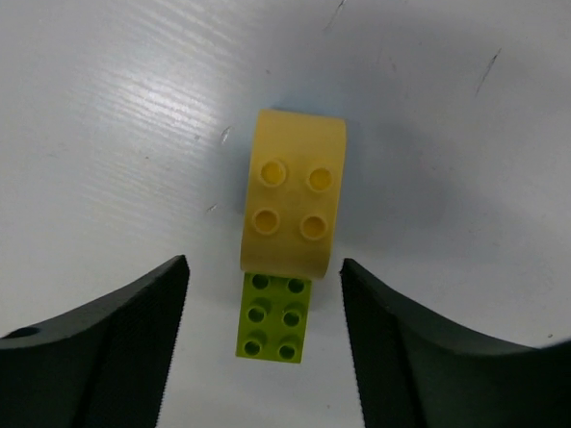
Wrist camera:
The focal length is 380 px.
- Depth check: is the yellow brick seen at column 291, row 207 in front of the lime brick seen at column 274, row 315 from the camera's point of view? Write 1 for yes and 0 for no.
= 1
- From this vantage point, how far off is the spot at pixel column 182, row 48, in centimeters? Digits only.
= 15.1
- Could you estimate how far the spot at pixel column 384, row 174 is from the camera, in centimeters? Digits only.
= 17.3
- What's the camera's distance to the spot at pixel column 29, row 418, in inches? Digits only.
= 2.3
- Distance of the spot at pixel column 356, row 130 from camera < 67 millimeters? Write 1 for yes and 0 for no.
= 0
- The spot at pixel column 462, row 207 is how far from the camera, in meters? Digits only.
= 0.179
